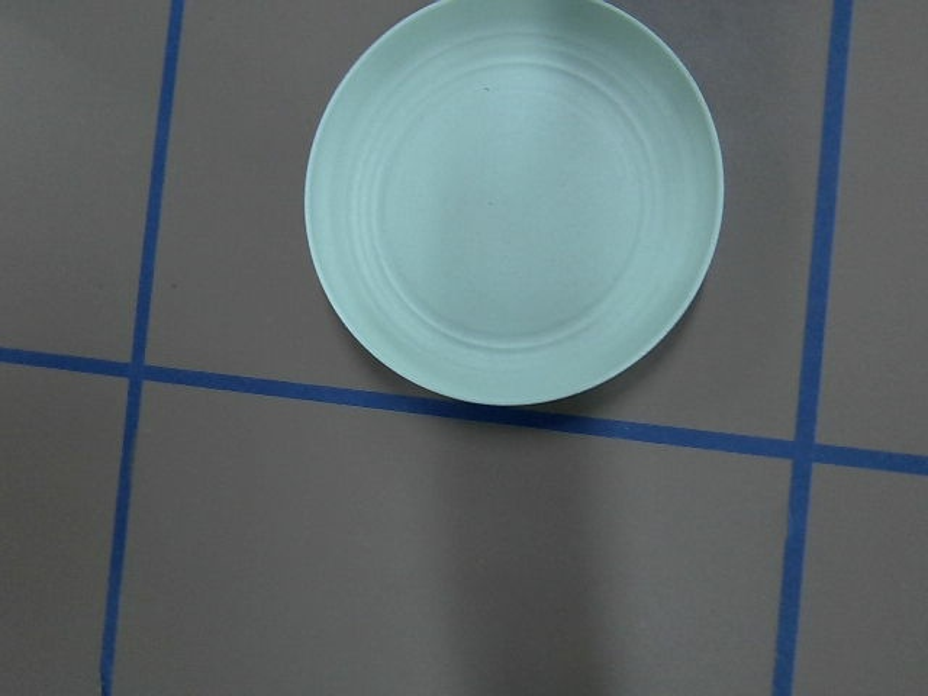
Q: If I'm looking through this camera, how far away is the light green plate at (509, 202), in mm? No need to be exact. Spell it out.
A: three hundred eighty-nine millimetres
